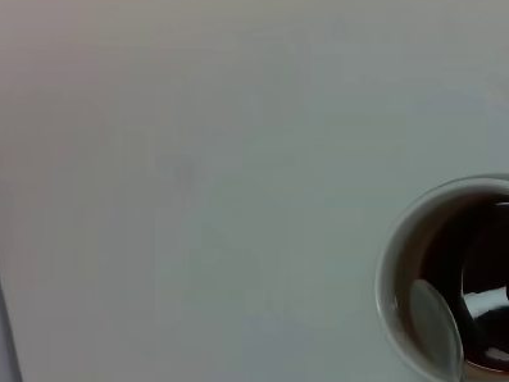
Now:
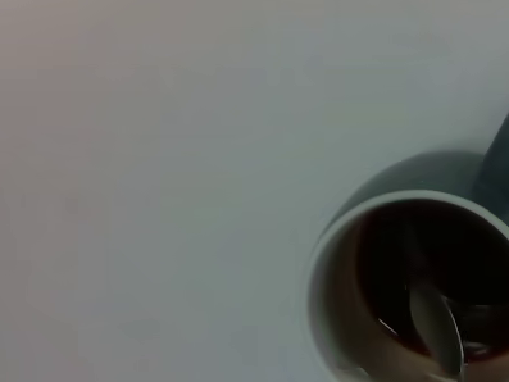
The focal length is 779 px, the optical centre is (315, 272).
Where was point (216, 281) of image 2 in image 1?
[290, 263]
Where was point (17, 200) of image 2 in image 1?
[136, 162]
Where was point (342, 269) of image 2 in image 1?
[413, 255]
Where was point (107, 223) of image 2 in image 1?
[208, 195]
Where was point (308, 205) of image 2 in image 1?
[389, 211]
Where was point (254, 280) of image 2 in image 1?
[325, 268]
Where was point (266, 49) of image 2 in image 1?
[385, 73]
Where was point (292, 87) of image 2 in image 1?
[400, 109]
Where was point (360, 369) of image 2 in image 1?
[411, 337]
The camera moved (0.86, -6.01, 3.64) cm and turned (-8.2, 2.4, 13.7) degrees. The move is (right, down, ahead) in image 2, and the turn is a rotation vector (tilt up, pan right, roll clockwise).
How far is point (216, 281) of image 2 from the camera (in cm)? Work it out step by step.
Same point in image 1: (290, 263)
Lens distortion: small
With the camera's turn undone = (290, 263) rotated by (8.2, -2.4, -13.7) degrees = (242, 162)
Disparity in y = 162 - 281 = -119 px
Pixels from centre = 162 - 272 = -110 px
Depth = (focal length * move down - pixels from centre * move ahead) / disparity = (779 * (-6.01) - (-110) * 3.64) / (-119) = (-4681.79 - (-400.4)) / (-119) = -4281.39 / (-119) = 36.0 cm
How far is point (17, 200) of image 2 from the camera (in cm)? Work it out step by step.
Same point in image 1: (136, 162)
Lens distortion: small
With the camera's turn undone = (136, 162) rotated by (8.2, -2.4, -13.7) degrees = (61, 96)
Disparity in y = 96 - 200 = -104 px
Pixels from centre = 96 - 272 = -176 px
Depth = (focal length * move down - pixels from centre * move ahead) / disparity = (779 * (-6.01) - (-176) * 3.64) / (-104) = (-4681.79 - (-640.64)) / (-104) = -4041.15 / (-104) = 38.9 cm
